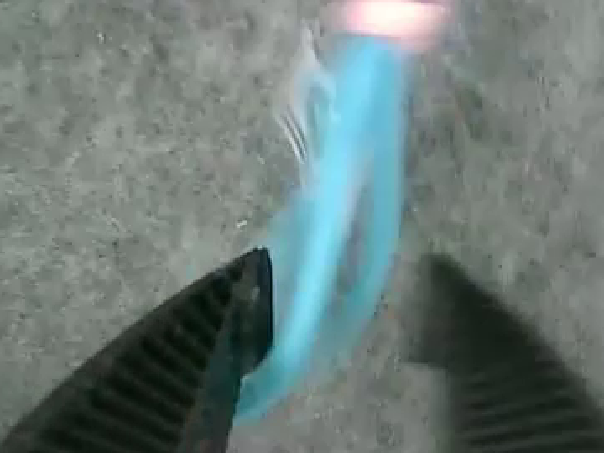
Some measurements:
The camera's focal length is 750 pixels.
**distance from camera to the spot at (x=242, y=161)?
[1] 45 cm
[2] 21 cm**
2

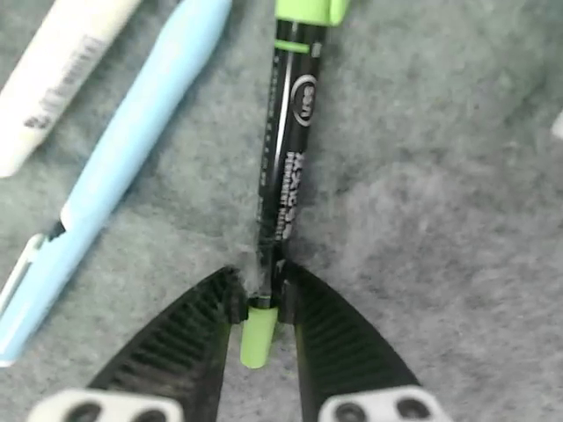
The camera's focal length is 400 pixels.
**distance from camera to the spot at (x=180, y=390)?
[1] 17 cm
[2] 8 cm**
2

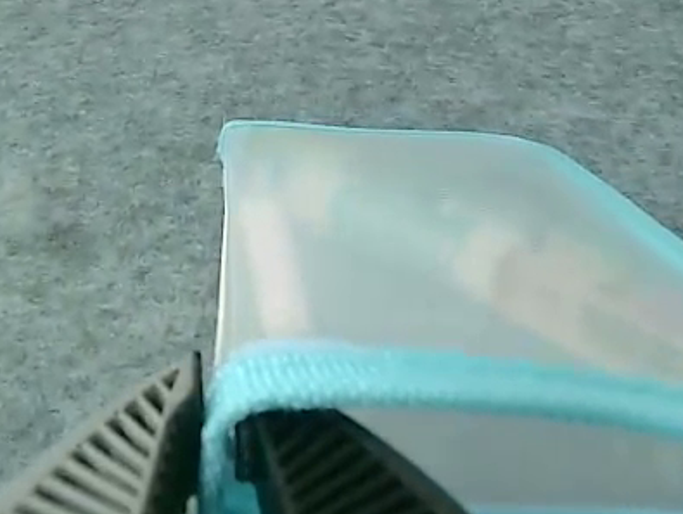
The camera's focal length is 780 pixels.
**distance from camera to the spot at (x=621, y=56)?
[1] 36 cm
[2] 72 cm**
1

